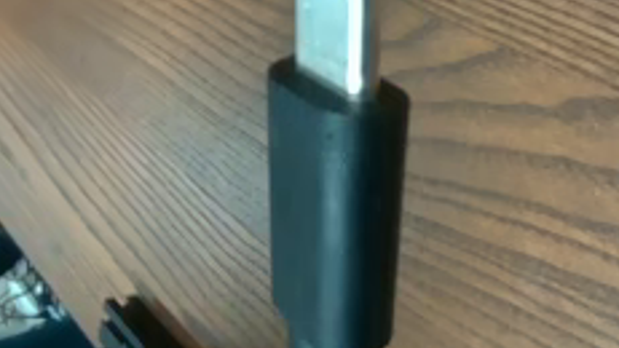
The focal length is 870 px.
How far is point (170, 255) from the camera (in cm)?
45.6
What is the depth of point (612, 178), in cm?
25.5
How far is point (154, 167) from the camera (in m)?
0.462
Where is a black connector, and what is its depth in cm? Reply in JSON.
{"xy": [333, 108], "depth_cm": 7.3}
